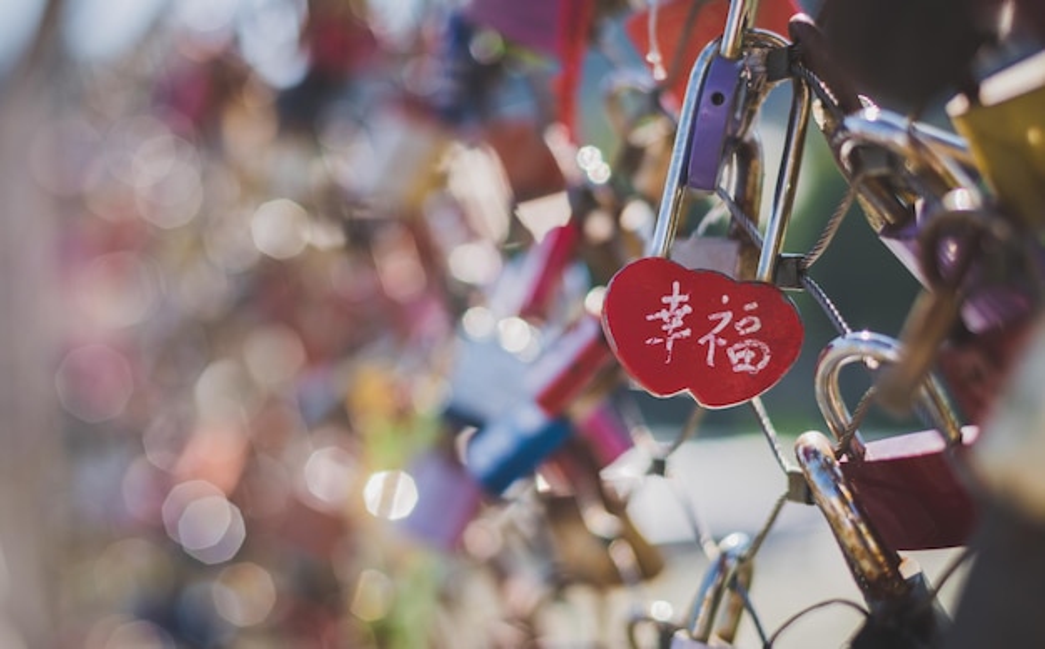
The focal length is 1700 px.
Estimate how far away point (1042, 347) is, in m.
0.323
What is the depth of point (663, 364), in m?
0.437
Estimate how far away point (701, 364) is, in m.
0.436
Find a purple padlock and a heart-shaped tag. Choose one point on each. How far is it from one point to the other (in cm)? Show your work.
Purple padlock: pixel (713, 122), depth ≈ 45.3 cm
Heart-shaped tag: pixel (700, 332), depth ≈ 43.6 cm
Difference across the image ≈ 5.6 cm
Depth difference = 45.3 − 43.6 = 1.7 cm
Distance = √(difference across the image² + depth difference²) = √(5.6² + 1.7²) = 5.9 cm
